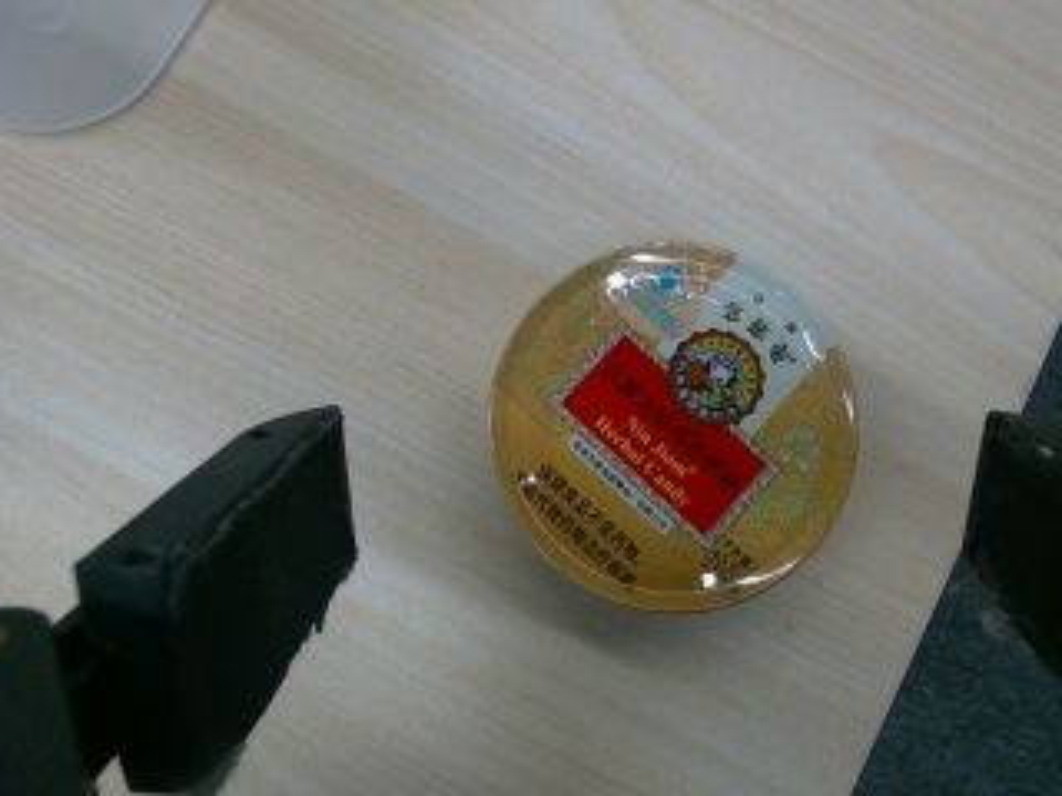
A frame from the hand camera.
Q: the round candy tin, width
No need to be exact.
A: 68 mm.
